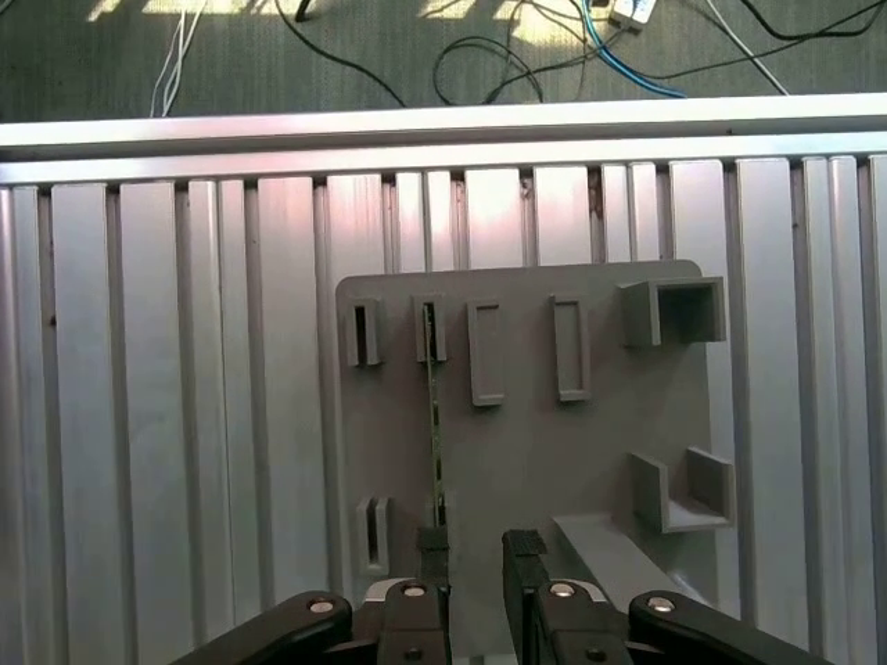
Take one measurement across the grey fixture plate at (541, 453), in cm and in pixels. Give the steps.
Physical size ≈ 19.2 cm
Edge pixels: (346, 469), (687, 452)
Apparent size = √((687 − 346)² + (469 − 452)²) = 341 px
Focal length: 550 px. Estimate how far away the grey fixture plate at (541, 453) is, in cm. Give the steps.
Distance from the camera = focal length × physical size / apparent size = 550 × 19.2 / 341 = 31.0 cm
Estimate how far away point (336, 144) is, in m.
0.319
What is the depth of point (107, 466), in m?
0.311
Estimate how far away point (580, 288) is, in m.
0.308
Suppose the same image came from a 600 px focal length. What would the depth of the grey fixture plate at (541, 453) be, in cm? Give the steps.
Distance from the camera = focal length × physical size / apparent size = 600 × 19.2 / 341 = 33.8 cm
